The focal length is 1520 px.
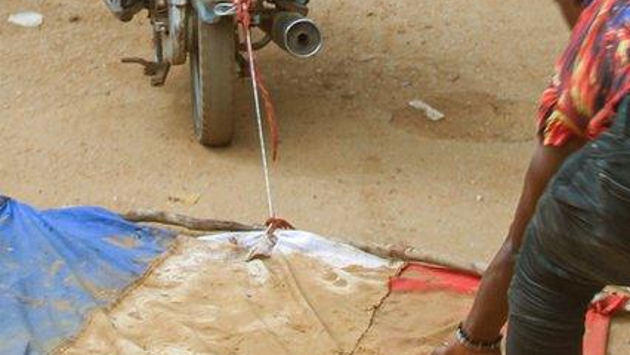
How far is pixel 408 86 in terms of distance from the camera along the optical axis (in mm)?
5736

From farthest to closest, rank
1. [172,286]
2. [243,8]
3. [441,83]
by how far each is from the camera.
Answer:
[441,83], [243,8], [172,286]

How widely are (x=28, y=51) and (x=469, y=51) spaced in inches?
70.9

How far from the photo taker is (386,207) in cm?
470

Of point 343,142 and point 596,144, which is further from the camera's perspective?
point 343,142

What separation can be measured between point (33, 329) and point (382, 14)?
3091 mm

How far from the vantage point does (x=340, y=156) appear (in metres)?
5.11

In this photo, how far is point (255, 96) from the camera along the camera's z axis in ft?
16.4

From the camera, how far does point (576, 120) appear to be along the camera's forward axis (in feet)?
8.14

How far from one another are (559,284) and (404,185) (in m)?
2.39

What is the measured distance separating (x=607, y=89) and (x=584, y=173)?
142 millimetres

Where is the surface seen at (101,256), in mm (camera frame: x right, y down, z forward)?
(-587, 217, 4176)

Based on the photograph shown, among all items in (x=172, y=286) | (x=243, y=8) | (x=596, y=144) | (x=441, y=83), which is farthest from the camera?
(x=441, y=83)

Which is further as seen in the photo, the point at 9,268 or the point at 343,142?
the point at 343,142

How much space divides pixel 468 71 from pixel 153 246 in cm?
199

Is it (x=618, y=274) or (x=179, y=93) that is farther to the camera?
(x=179, y=93)

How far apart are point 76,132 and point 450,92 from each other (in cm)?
140

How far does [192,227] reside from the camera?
14.4 ft

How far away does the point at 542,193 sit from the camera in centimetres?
264

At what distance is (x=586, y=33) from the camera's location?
95.9 inches

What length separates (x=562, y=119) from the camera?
251cm

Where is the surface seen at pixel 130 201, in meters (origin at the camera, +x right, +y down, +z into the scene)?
(-0.58, 0.08, 4.75)

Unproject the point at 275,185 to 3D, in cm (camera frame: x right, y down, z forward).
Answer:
(-13, 3, 484)
